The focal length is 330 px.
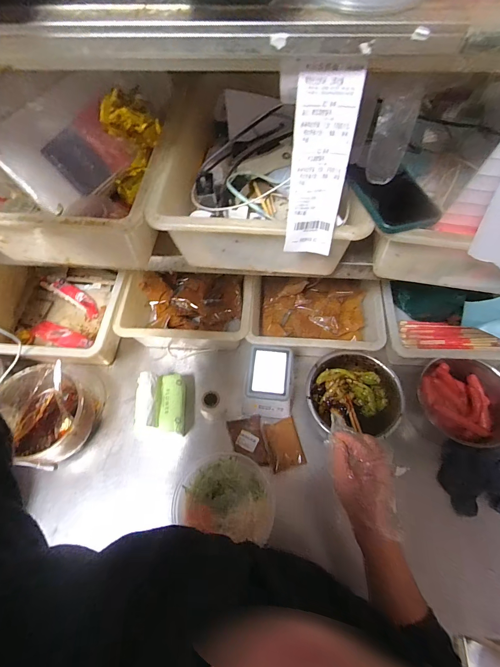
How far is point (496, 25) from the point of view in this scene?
237mm

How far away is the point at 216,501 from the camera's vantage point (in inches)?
22.59

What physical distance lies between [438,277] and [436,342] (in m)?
0.29

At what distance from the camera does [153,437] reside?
67.8 centimetres

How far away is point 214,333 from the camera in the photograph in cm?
67.7

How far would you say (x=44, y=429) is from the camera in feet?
2.26

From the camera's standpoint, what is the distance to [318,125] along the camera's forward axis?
0.31m

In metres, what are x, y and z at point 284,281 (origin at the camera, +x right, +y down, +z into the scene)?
(0.079, -0.119, 0.763)

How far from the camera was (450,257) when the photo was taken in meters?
0.41

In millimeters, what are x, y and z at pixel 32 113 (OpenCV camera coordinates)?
(-328, -332, 502)

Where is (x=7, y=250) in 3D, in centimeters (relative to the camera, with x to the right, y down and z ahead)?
(-36.2, -12.4, 49.6)

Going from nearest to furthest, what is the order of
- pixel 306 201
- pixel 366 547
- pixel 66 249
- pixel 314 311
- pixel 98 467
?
pixel 306 201, pixel 366 547, pixel 66 249, pixel 98 467, pixel 314 311

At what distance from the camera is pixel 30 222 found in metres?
0.41

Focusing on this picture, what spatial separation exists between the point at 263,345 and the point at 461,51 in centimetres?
48.9

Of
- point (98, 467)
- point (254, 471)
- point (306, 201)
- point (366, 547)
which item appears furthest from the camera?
point (98, 467)

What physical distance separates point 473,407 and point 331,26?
68.2cm

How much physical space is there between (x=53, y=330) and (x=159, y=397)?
13.34 inches

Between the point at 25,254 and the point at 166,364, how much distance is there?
1.159ft

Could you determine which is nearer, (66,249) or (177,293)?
(66,249)

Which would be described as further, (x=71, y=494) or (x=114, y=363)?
(x=114, y=363)

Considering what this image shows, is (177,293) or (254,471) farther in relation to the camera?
(177,293)

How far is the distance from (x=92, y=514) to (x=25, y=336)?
0.45 meters

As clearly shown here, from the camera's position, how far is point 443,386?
67.3 centimetres
